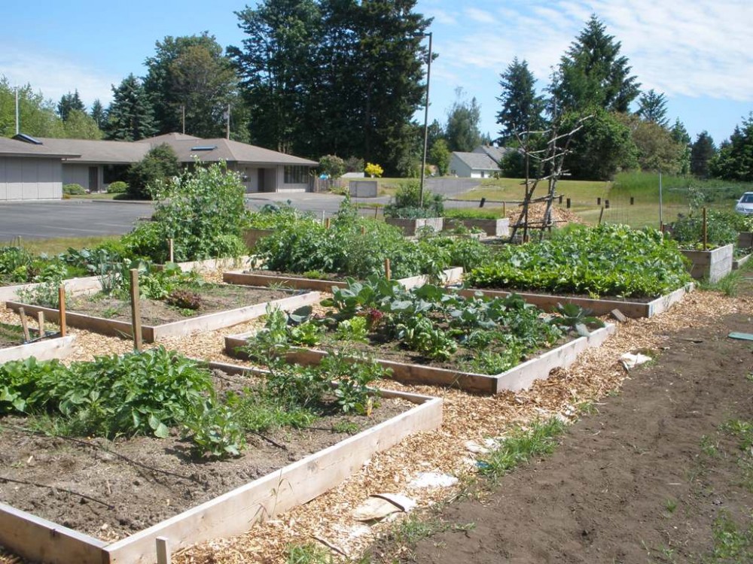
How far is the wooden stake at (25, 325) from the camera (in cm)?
790.6
